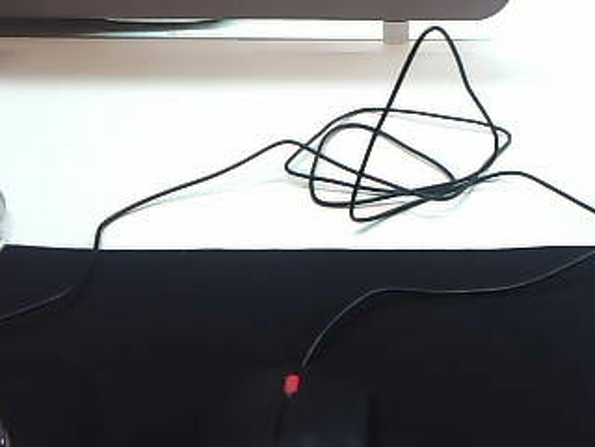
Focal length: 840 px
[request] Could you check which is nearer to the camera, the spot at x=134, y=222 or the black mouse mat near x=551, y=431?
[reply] The black mouse mat near x=551, y=431
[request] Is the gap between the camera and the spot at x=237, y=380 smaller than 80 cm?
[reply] Yes
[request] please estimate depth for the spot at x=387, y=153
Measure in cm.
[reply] 53.6 cm
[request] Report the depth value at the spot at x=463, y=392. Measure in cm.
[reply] 33.9 cm
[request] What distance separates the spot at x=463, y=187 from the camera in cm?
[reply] 48.6 cm
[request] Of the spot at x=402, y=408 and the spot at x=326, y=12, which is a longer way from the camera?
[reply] The spot at x=326, y=12
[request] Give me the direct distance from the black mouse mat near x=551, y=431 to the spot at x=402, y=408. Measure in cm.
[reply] 5.7 cm
